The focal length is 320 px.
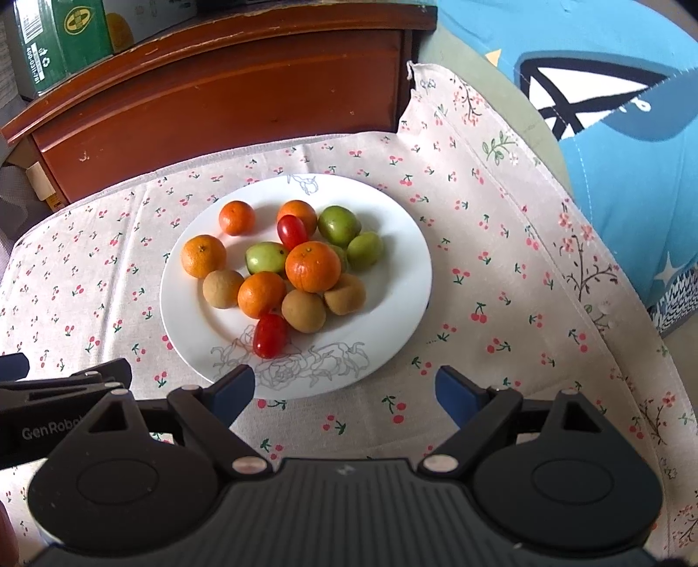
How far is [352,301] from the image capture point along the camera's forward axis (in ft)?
0.668

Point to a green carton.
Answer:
(57, 39)

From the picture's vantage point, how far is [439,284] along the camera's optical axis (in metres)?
0.235

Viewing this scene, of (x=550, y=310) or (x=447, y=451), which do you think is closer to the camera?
(x=447, y=451)

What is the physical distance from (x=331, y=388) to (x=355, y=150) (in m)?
0.260

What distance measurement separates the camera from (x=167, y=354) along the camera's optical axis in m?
0.206

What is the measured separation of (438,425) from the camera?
17.5 centimetres

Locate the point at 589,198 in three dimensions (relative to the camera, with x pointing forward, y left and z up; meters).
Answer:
(0.140, -0.139, 0.054)

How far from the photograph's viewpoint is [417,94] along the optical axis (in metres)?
0.291

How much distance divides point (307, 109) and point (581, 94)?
272mm

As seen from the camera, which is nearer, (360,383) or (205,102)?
(360,383)

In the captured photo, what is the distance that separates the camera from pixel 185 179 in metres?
0.316

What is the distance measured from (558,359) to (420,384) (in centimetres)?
10.5

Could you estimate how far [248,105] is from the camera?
0.287 meters

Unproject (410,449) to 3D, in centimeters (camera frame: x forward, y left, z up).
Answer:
(16.8, -3.7, -8.9)

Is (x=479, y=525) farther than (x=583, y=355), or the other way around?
(x=583, y=355)

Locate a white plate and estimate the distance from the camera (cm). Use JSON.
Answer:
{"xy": [392, 244], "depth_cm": 24.4}

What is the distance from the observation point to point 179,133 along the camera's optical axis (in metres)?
0.288

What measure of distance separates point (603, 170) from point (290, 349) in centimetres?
21.7
